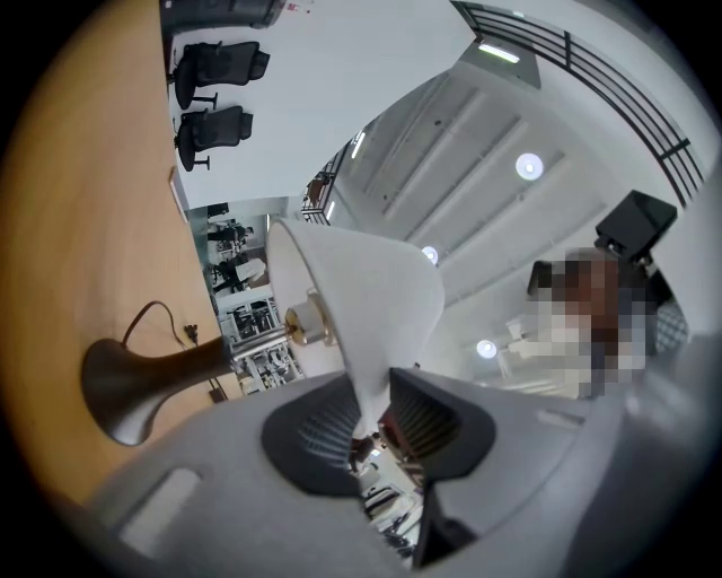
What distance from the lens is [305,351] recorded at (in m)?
0.186
